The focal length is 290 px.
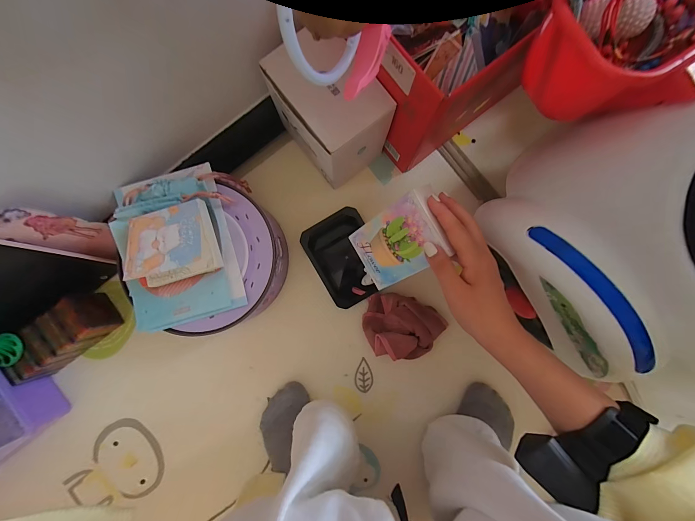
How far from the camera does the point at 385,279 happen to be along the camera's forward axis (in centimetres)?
35.9

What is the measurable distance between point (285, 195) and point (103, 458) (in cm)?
49.9

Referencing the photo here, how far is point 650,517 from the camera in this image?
207mm

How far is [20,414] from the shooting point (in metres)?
0.400

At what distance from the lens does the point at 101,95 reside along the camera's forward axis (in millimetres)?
295

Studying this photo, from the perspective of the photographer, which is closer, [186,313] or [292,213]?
[186,313]

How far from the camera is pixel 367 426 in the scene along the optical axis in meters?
0.462

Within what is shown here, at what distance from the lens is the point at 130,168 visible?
0.379 meters

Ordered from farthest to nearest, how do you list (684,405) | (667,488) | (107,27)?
1. (684,405)
2. (107,27)
3. (667,488)

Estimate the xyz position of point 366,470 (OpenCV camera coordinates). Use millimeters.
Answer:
(30, 327, 458)

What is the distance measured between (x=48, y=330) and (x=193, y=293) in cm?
22.9

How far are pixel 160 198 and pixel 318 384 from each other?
347mm

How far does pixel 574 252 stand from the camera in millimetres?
270

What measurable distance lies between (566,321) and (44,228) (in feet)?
1.905

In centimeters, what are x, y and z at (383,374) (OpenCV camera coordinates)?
(5.7, 18.2, 46.9)

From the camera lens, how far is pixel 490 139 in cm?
47.0

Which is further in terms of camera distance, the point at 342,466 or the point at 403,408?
the point at 403,408

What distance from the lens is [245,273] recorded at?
1.254 ft

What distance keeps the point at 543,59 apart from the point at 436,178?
0.791 feet

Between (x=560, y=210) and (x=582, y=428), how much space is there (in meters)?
0.197

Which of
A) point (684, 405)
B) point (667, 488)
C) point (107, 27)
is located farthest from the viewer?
point (684, 405)

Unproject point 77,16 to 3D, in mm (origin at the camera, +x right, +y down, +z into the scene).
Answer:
(-222, -201, 242)

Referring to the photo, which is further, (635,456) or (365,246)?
(365,246)
